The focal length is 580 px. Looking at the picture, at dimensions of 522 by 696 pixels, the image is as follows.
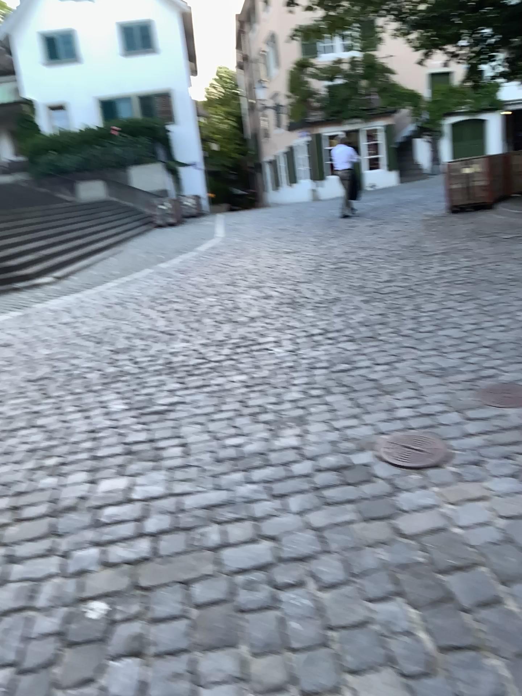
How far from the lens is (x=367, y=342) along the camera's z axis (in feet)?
13.6

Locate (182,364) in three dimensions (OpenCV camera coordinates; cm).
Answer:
(-57, 17, 422)

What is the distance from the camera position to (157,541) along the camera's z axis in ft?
7.02

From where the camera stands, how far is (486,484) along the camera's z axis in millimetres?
2262

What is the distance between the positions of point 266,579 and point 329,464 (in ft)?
2.49

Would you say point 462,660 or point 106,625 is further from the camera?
point 106,625

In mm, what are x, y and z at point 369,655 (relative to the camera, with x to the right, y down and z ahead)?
(292, 835, 1536)

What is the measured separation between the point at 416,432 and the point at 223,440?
37.2 inches

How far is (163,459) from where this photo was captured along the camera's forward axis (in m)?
2.79

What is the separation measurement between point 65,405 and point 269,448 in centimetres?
159

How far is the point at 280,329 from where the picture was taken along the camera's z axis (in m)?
4.78

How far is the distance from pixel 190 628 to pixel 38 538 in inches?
33.4

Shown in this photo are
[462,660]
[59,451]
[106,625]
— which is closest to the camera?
[462,660]

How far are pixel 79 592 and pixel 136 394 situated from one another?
1.90m

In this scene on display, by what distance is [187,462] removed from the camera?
8.96 ft

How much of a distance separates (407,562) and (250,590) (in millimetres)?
514

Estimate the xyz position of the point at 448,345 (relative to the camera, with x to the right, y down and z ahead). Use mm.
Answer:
(1257, 33, 3854)

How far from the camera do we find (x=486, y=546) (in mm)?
1918

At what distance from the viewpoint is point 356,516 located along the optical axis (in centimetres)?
215

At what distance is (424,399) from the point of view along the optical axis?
308 centimetres

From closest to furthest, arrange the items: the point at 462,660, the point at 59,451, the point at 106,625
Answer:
1. the point at 462,660
2. the point at 106,625
3. the point at 59,451
